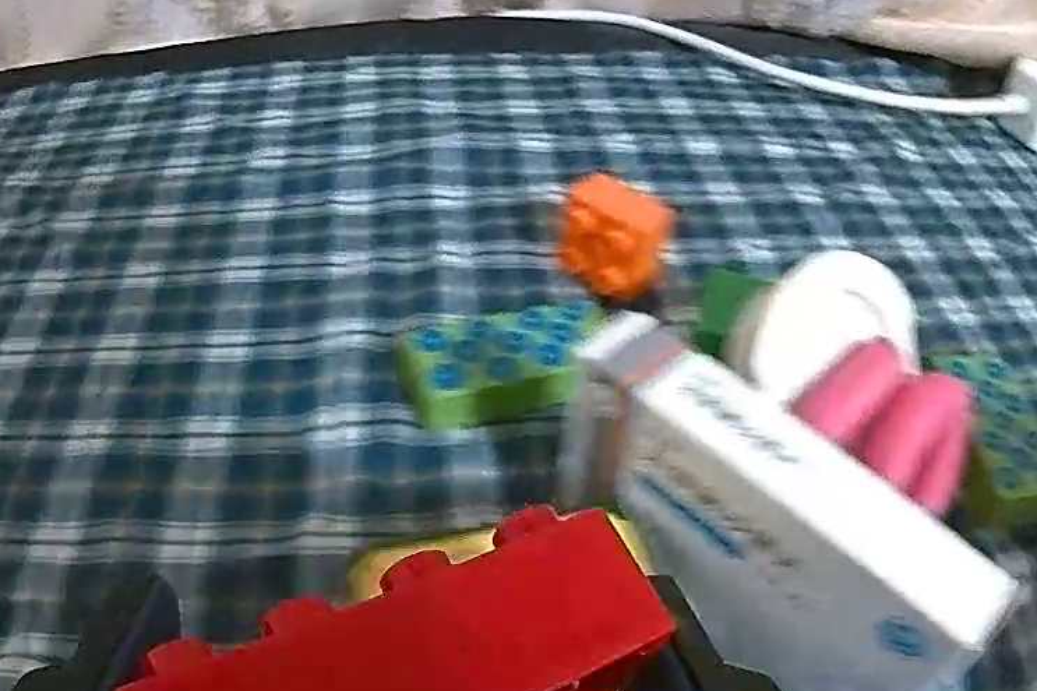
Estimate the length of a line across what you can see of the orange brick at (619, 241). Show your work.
Physical size: about 3.8 cm
Opposite edges: (558, 228), (667, 252)
Apparent size = sqrt((667 - 558)^2 + (252 - 228)^2) = 112 px
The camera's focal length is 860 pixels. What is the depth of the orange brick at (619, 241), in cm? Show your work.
Distance from the camera = focal length * physical size / apparent size = 860 * 3.8 / 112 = 29.2 cm
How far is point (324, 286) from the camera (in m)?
0.300
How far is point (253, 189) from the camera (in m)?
0.351
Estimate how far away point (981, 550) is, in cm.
20.2
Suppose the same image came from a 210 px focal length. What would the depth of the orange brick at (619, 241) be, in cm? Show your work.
Distance from the camera = focal length * physical size / apparent size = 210 * 3.8 / 112 = 7.1 cm
